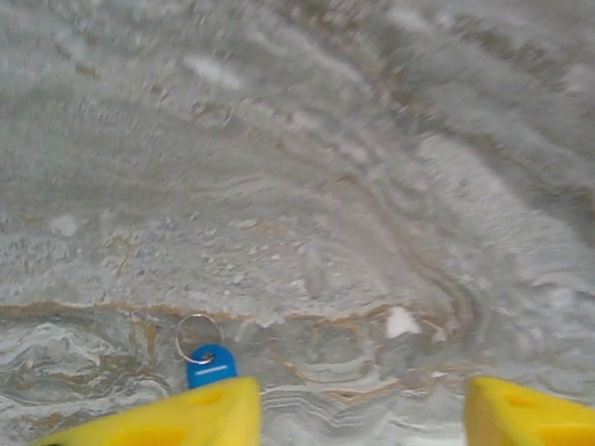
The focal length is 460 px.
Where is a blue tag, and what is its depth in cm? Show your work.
Location: (220, 369)
Opposite edges: (187, 370), (233, 357)
Span in the image = sqrt((233 - 187)^2 + (370 - 357)^2) = 48 px
True span ≈ 2.1 cm
Distance = focal length * true span / span in the image = 460 * 2.1 / 48 = 20.1 cm
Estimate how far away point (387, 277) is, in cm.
26.9
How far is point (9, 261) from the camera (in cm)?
19.5
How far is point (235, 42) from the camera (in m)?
0.268
